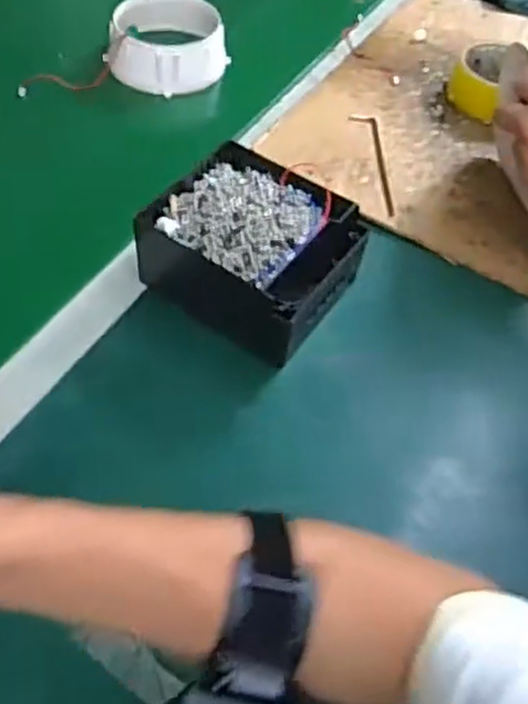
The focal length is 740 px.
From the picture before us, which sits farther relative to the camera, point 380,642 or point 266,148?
point 266,148

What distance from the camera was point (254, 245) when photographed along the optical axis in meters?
0.528

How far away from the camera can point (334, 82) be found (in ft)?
2.494

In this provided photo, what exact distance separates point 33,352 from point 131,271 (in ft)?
0.308

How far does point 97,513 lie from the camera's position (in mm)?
319

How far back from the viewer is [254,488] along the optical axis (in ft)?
1.772

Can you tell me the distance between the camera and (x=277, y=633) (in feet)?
1.059

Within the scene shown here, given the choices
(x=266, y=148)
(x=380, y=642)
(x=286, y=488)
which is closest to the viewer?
(x=380, y=642)

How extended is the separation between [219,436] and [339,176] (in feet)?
0.890

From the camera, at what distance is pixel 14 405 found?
51.1 centimetres

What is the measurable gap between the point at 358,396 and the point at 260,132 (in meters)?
0.295

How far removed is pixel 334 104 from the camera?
73.3 cm

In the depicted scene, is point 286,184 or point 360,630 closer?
point 360,630

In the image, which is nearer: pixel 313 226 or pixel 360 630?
pixel 360 630

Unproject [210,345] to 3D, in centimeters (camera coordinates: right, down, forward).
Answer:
(-3.9, -0.7, 55.1)

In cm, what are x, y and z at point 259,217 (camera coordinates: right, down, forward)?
(-0.3, -10.0, 53.6)

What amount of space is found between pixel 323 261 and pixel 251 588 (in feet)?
0.907

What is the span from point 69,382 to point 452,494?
0.889ft

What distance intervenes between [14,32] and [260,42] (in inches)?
18.76

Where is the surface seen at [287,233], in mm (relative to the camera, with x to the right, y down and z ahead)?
(17, -89, 538)

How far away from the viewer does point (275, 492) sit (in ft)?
1.768

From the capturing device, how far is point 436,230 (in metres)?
0.636

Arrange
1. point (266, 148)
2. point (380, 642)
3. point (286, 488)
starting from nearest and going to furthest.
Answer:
point (380, 642)
point (286, 488)
point (266, 148)
